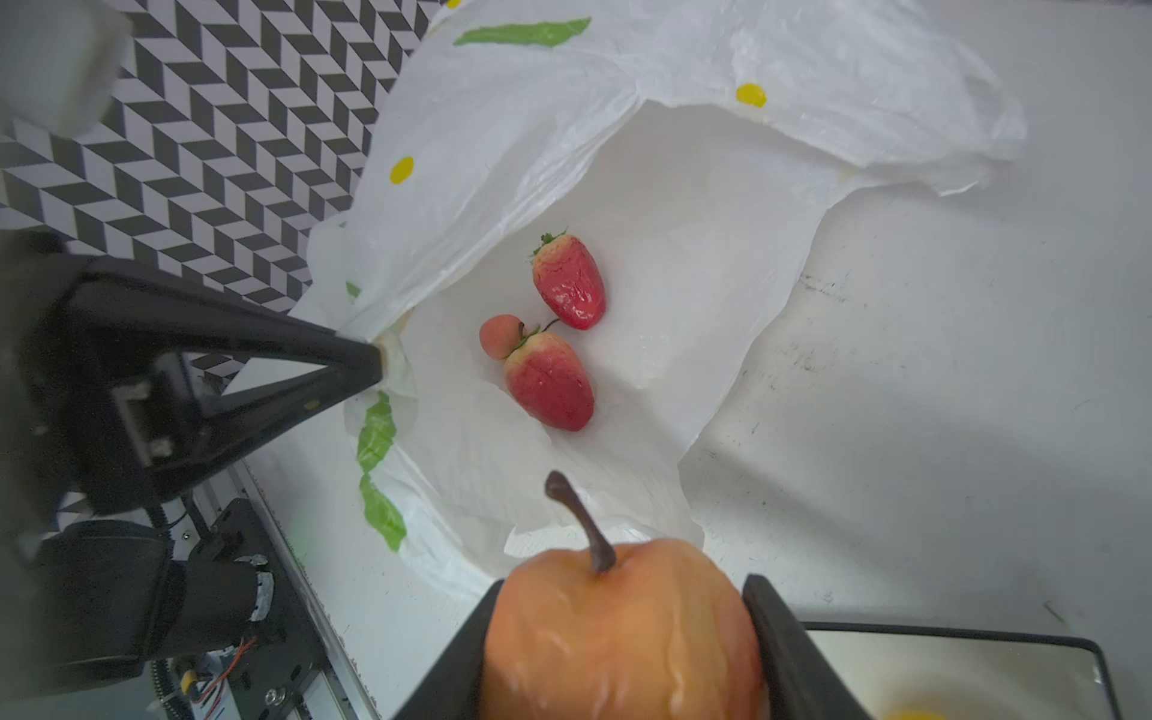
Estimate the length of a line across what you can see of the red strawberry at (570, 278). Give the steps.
True size ≈ 4.7 cm
Edges: (541, 296), (595, 264)
Size in pixels = √((595 - 541)² + (296 - 264)²) = 63 px
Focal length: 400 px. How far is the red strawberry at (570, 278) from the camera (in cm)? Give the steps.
Depth = focal length × true size / size in pixels = 400 × 4.7 / 63 = 29.8 cm
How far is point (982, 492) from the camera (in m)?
0.213
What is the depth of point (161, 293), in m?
0.124
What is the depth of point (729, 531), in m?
0.243
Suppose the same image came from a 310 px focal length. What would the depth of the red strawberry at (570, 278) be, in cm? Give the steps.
Depth = focal length × true size / size in pixels = 310 × 4.7 / 63 = 23.1 cm
